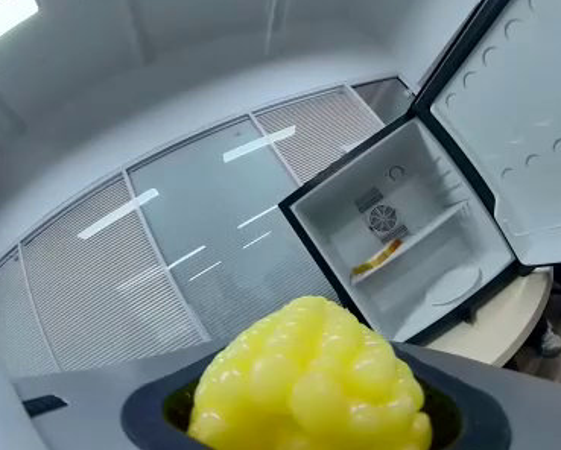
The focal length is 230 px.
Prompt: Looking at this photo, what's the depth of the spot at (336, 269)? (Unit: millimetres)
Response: 500 mm

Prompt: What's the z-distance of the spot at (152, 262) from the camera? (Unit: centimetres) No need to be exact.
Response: 144 cm

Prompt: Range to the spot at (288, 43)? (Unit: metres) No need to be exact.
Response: 2.25 m

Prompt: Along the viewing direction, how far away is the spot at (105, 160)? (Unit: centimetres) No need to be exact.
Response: 166 cm

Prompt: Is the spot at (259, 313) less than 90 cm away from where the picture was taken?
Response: No

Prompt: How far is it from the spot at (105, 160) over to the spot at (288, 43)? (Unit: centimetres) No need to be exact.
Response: 222 cm

